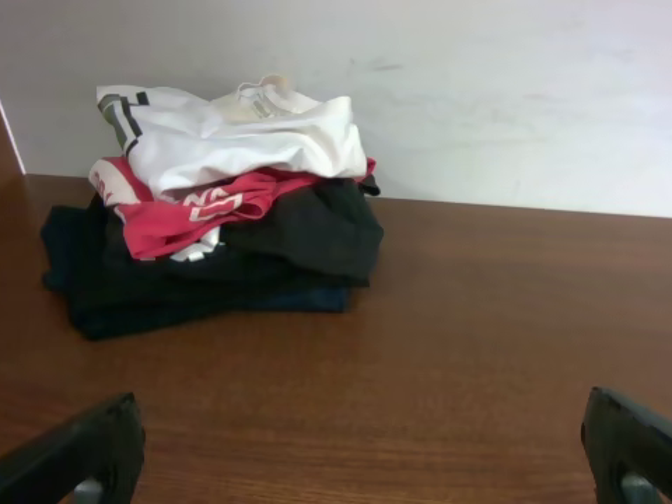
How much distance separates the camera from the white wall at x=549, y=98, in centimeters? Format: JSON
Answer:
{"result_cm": 53.7}
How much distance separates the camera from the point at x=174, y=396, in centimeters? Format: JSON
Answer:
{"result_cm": 32.3}
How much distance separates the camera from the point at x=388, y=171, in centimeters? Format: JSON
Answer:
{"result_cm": 61.2}
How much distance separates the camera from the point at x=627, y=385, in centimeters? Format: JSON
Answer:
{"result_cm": 32.5}
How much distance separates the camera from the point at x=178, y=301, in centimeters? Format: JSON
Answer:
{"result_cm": 37.8}
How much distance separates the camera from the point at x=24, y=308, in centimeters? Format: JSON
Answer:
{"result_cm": 41.3}
